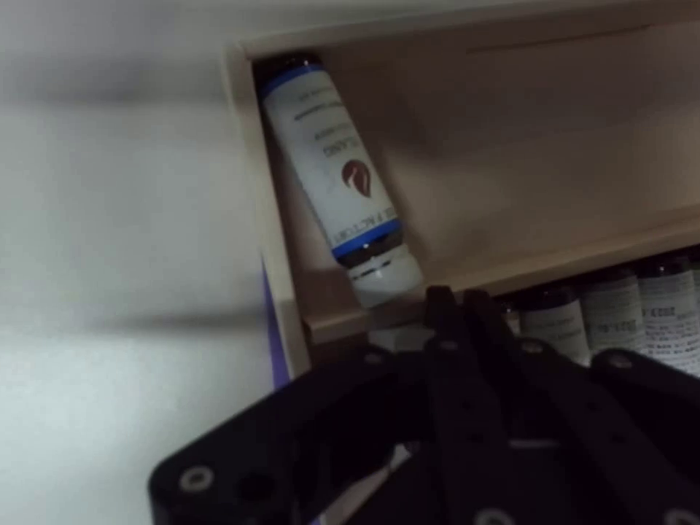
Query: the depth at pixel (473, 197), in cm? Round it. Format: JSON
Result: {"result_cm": 20}
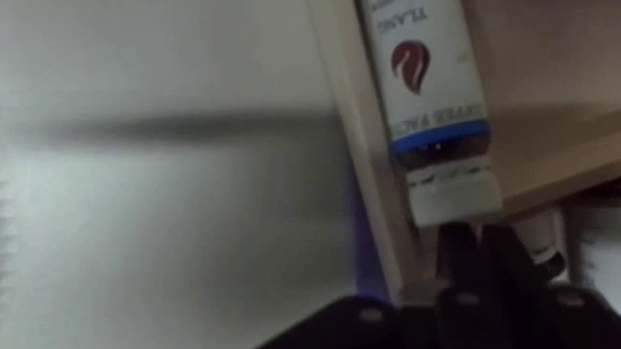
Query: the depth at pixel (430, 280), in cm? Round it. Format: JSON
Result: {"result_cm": 17}
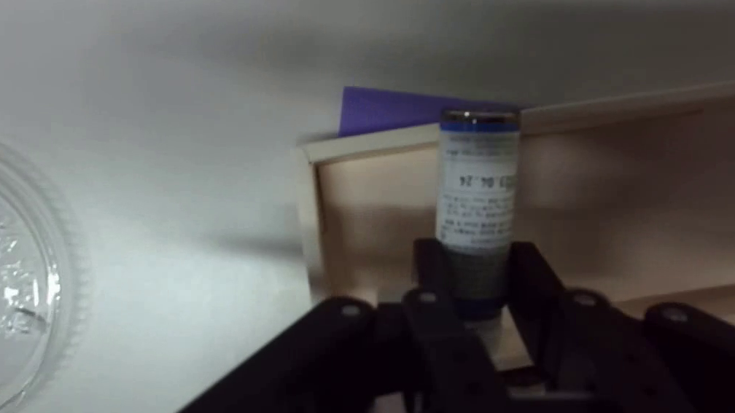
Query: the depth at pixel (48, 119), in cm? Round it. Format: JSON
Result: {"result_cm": 21}
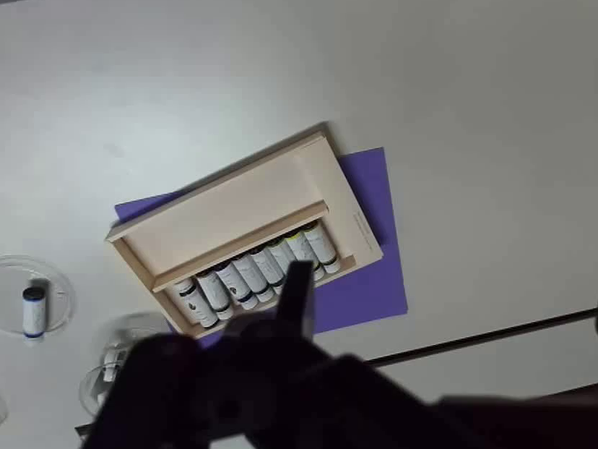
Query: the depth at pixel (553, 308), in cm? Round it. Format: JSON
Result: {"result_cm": 78}
